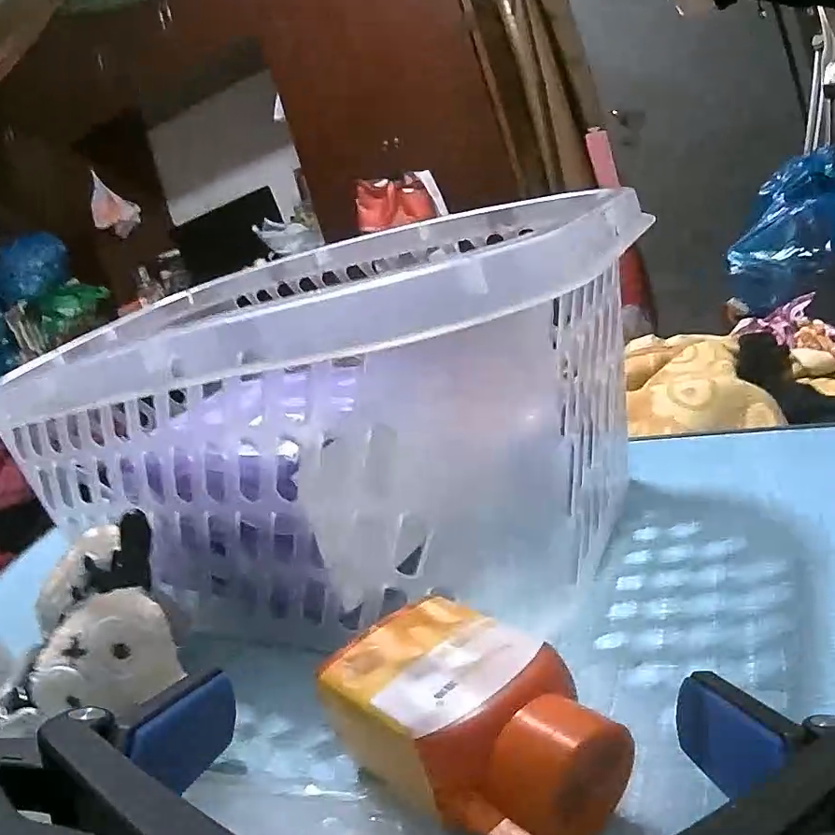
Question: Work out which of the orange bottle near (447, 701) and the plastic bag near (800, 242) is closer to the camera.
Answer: The orange bottle is closest.

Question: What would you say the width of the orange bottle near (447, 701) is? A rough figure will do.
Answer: About 0.05 meters across.

